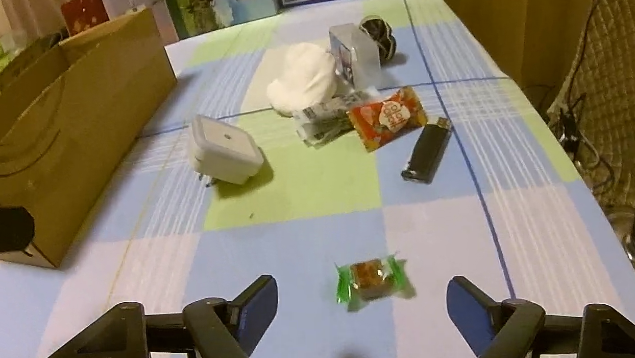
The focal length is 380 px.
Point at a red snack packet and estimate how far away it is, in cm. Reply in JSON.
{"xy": [388, 116], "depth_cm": 33.5}
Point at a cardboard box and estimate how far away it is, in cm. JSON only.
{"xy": [82, 114], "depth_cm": 31.6}
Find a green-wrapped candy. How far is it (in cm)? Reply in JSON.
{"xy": [370, 280], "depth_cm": 23.2}
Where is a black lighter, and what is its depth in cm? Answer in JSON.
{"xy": [426, 152], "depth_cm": 31.2}
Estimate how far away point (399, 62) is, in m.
0.449
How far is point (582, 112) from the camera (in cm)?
78.6
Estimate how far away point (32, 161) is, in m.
0.250
